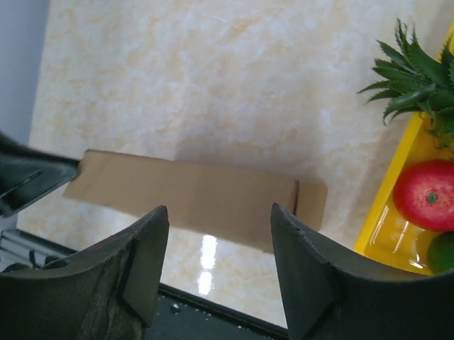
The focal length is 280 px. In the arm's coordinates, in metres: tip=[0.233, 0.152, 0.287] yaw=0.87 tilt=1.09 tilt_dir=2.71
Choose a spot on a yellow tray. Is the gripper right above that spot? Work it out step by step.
Yellow tray: at (388, 240)
Going straight down, the gripper lands at: (266, 212)
Offset right in the picture ≈ 0.094 m
Offset up in the picture ≈ -0.033 m
Picture right, in the arm's axes = (cos(yaw), sin(yaw)) = (cos(0.87), sin(0.87)) = (0.645, 0.764)
Picture up, in the arm's axes = (-sin(yaw), cos(yaw)) = (-0.764, 0.645)
Move = offset right · picture right + offset up · picture up = 0.094 · (0.645, 0.764) + (-0.033) · (-0.764, 0.645) = (0.086, 0.051) m
New position = tip + move = (0.233, 0.152) + (0.086, 0.051) = (0.319, 0.203) m
Distance to move = √(0.086² + 0.051²) = 0.100 m
Lined up (within 0.02 m)? 0.100 ≥ 0.02, so no
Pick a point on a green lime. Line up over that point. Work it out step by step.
Green lime: at (440, 251)
Going straight down, the gripper lands at: (266, 212)
Offset right in the picture ≈ 0.138 m
Offset up in the picture ≈ -0.039 m
Picture right, in the arm's axes = (cos(yaw), sin(yaw)) = (cos(0.87), sin(0.87)) = (0.645, 0.764)
Picture up, in the arm's axes = (-sin(yaw), cos(yaw)) = (-0.764, 0.645)
Move = offset right · picture right + offset up · picture up = 0.138 · (0.645, 0.764) + (-0.039) · (-0.764, 0.645) = (0.119, 0.080) m
New position = tip + move = (0.233, 0.152) + (0.119, 0.080) = (0.352, 0.232) m
Distance to move = √(0.119² + 0.080²) = 0.143 m
Already lined up (within 0.02 m)? 0.143 ≥ 0.02, so no
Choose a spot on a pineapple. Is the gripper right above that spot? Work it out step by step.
Pineapple: at (416, 83)
Going straight down, the gripper lands at: (266, 212)
Offset right in the picture ≈ 0.121 m
Offset up in the picture ≈ 0.118 m
Picture right, in the arm's axes = (cos(yaw), sin(yaw)) = (cos(0.87), sin(0.87)) = (0.645, 0.764)
Picture up, in the arm's axes = (-sin(yaw), cos(yaw)) = (-0.764, 0.645)
Move = offset right · picture right + offset up · picture up = 0.121 · (0.645, 0.764) + 0.118 · (-0.764, 0.645) = (-0.012, 0.169) m
New position = tip + move = (0.233, 0.152) + (-0.012, 0.169) = (0.221, 0.321) m
Distance to move = √((-0.012)² + 0.169²) = 0.169 m
Lined up (within 0.02 m)? 0.169 ≥ 0.02, so no
